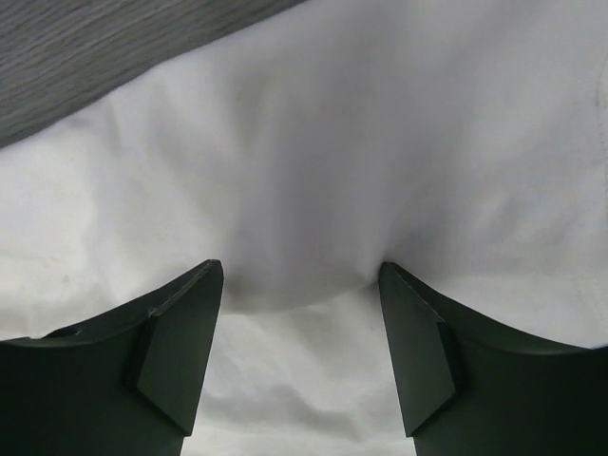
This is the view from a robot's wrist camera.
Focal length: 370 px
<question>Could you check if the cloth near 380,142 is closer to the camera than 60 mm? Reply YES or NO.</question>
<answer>NO</answer>
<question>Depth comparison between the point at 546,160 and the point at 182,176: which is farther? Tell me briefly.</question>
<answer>That's the point at 182,176.</answer>
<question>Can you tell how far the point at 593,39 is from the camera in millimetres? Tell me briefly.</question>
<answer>Depth: 107 mm.</answer>
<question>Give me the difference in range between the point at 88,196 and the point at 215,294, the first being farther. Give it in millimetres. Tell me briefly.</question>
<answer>It's 36 mm deeper.</answer>
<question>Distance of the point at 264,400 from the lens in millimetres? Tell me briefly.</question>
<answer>The point at 264,400 sits about 199 mm away.</answer>
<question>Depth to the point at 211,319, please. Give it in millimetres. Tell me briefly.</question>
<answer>Roughly 135 mm from the viewpoint.</answer>
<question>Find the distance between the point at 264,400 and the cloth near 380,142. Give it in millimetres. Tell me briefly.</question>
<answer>Close to 148 mm.</answer>
